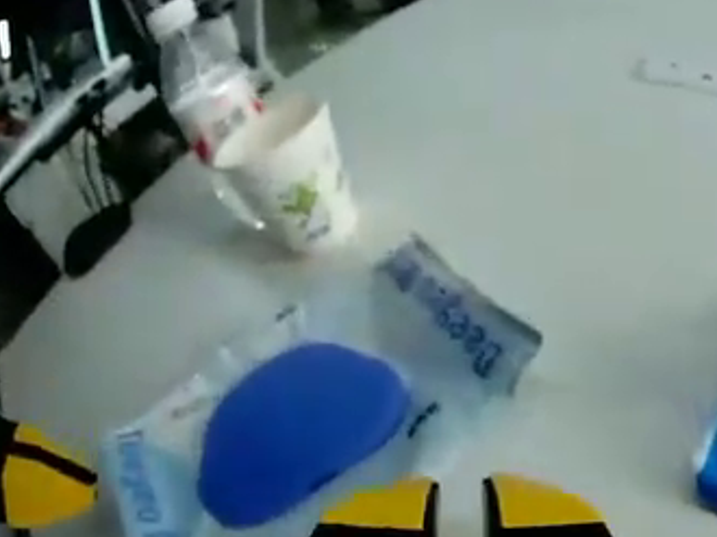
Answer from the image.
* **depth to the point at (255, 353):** 24 centimeters
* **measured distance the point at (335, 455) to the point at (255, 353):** 8 centimeters
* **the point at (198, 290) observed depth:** 32 centimeters
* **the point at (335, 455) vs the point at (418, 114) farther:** the point at (418, 114)
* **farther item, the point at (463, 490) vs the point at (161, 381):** the point at (161, 381)
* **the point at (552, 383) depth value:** 17 centimeters
